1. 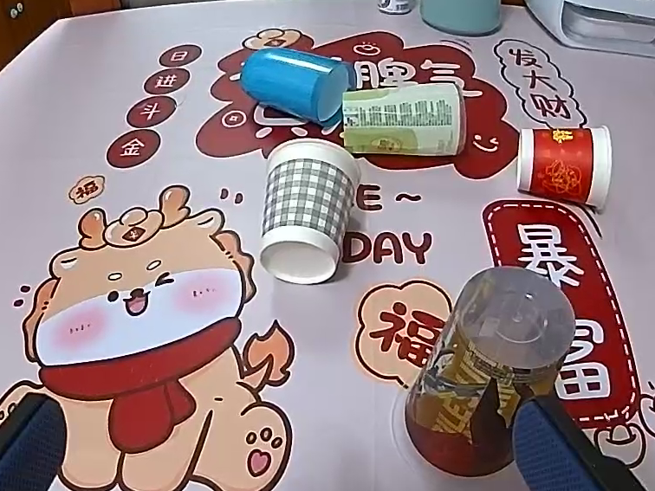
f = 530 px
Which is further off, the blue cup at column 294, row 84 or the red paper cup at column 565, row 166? The blue cup
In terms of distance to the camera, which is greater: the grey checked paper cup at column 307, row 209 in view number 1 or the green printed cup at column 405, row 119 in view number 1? The green printed cup
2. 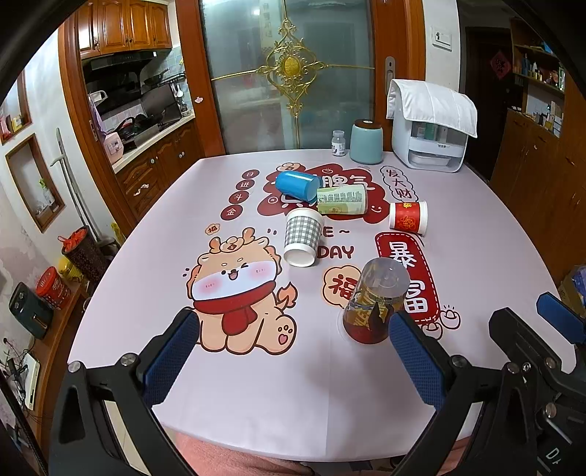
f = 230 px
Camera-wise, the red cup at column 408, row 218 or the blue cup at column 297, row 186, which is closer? The red cup
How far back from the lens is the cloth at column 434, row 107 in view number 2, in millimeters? 467 millimeters
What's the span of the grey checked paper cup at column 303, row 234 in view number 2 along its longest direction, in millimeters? 104 millimeters
